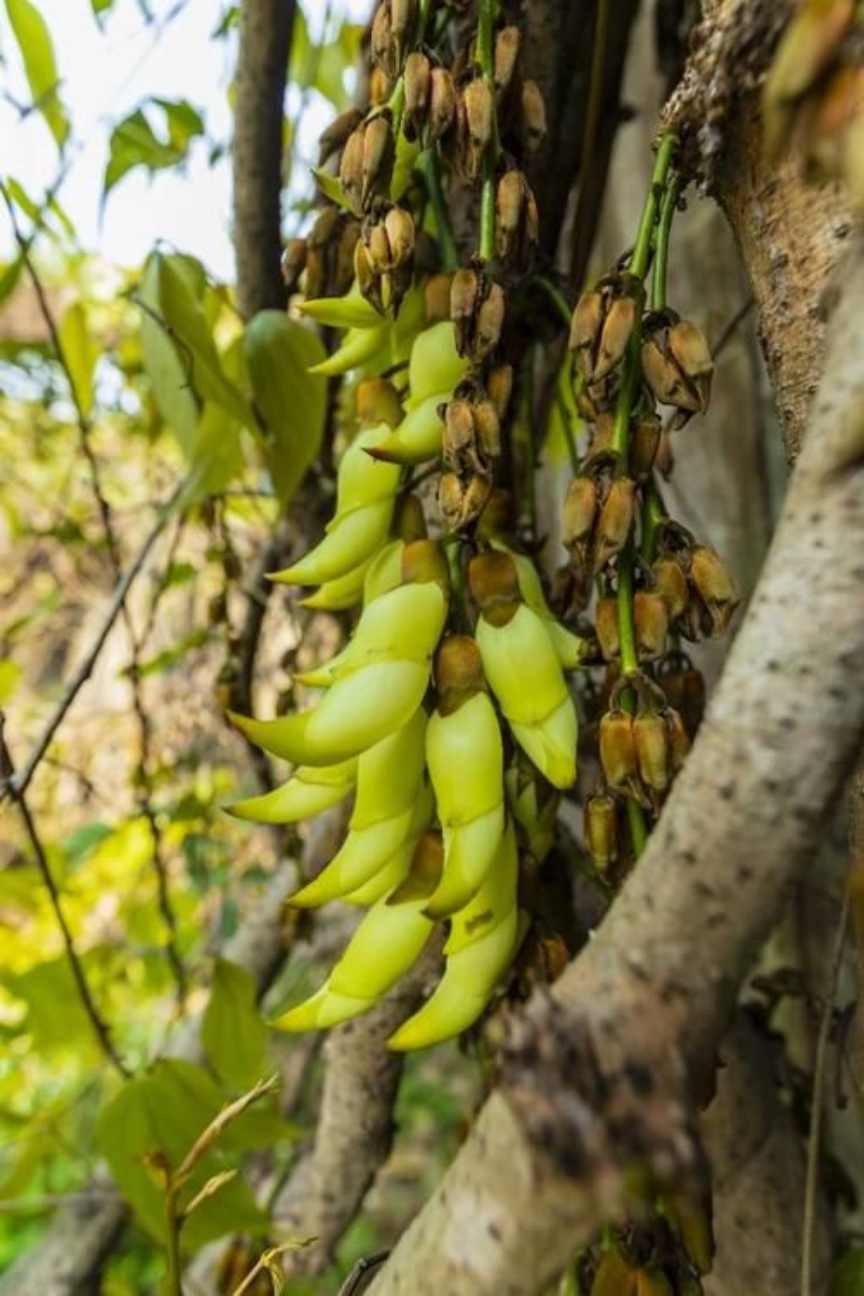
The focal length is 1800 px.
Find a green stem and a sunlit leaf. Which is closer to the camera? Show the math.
Green stem: pixel (622, 439), depth ≈ 48.0 cm
Sunlit leaf: pixel (287, 394), depth ≈ 67.7 cm
Comparison: 48.0 < 67.7
Closer: green stem
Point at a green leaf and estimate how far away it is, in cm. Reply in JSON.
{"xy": [166, 362], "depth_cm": 68.9}
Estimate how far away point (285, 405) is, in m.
0.679
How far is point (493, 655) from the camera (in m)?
0.484
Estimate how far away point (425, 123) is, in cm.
49.8
